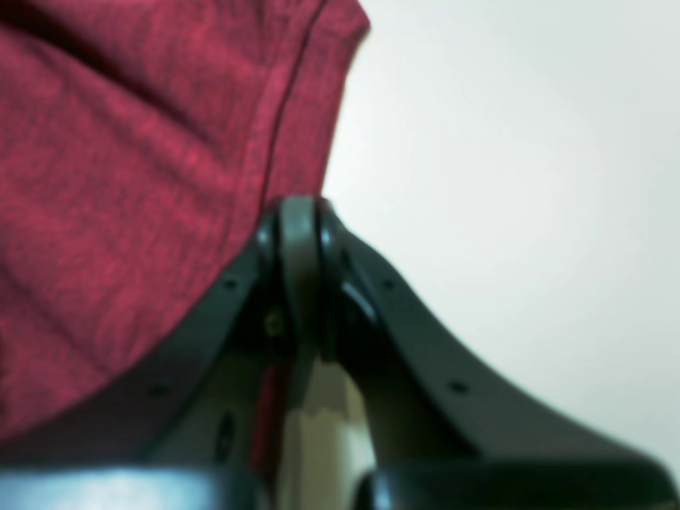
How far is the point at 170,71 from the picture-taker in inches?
5.70

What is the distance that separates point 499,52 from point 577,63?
0.091 feet

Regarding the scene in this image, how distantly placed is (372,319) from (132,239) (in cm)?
9.7

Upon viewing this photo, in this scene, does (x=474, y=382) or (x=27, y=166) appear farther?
(x=27, y=166)

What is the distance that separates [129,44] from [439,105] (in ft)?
0.396

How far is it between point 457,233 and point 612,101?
75 mm

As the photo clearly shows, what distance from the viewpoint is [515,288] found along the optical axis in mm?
123

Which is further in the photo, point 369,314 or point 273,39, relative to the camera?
point 273,39

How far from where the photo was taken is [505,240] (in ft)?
0.417

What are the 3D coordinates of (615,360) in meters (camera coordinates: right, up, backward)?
(0.080, -0.031, -0.118)

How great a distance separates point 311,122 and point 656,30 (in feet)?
0.439

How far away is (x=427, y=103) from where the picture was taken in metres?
0.141

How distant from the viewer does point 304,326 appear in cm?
9.5

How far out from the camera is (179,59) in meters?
0.147

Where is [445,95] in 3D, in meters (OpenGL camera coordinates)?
(0.037, 0.057, -0.142)

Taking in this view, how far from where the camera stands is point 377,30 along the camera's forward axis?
0.149 m

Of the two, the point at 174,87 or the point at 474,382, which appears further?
the point at 174,87

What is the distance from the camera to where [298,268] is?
0.294 ft

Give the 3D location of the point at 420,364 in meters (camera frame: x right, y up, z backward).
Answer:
(0.013, -0.018, -0.063)

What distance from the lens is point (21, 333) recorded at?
125 mm
